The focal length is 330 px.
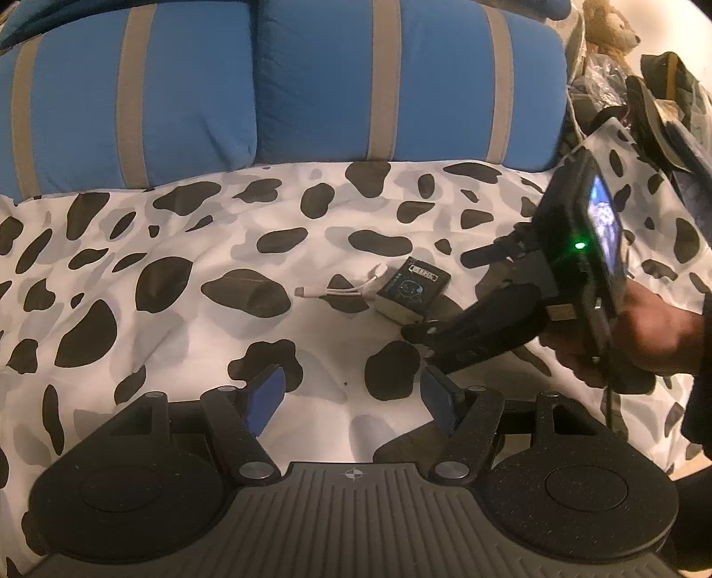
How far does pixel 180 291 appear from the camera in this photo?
286mm

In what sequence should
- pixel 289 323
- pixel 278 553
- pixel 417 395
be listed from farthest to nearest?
pixel 289 323, pixel 417 395, pixel 278 553

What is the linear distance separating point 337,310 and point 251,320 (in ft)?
0.266

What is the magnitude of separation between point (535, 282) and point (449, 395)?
14.5cm

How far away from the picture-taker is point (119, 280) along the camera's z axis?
0.298 metres

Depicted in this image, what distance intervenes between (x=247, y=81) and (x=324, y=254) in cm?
30.6

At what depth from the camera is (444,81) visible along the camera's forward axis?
0.432 meters

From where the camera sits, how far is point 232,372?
9.95 inches

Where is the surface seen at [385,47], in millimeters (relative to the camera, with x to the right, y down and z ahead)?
(48, -374, 391)

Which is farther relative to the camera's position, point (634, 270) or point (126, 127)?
point (634, 270)

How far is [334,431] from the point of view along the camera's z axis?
22.5 cm

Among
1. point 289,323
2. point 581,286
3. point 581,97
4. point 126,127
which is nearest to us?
point 581,286

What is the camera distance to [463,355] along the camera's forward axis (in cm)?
21.4

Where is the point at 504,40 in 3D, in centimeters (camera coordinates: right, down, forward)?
(26.5, -45.1, 40.3)

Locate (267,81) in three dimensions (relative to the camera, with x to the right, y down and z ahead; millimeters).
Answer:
(-126, -319, 402)

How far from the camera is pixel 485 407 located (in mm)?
86

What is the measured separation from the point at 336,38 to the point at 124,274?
0.427m

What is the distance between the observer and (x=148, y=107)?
346 mm

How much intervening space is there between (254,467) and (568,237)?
0.159 metres

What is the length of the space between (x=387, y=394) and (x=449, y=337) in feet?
0.235

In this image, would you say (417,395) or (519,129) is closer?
(417,395)

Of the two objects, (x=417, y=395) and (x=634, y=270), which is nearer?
(x=417, y=395)

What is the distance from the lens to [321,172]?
0.467 m
